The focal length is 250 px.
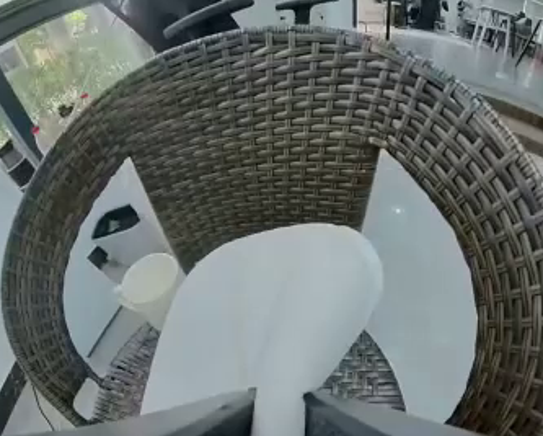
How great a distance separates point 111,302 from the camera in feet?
2.457

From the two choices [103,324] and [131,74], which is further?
[103,324]

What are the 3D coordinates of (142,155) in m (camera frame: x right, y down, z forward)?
(-0.151, -0.077, 0.279)

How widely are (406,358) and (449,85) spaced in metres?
0.627

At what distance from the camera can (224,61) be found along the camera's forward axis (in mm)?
230

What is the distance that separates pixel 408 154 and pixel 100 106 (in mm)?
323

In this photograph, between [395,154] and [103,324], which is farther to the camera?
[103,324]

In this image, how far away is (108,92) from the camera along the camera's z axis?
245 millimetres

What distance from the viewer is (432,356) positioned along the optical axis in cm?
50.7

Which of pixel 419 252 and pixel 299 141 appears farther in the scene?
pixel 419 252

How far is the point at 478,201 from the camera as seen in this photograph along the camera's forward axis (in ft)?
0.499

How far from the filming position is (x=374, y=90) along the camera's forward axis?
0.208 metres

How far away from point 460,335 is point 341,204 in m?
0.604

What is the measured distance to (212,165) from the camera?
267 millimetres

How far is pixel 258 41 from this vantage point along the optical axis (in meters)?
0.217

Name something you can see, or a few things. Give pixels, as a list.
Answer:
- seat (366, 378)
- cushion (264, 338)

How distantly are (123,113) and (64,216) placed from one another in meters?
0.146

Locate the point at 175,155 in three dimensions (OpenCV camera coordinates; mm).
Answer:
(-106, -71, 269)
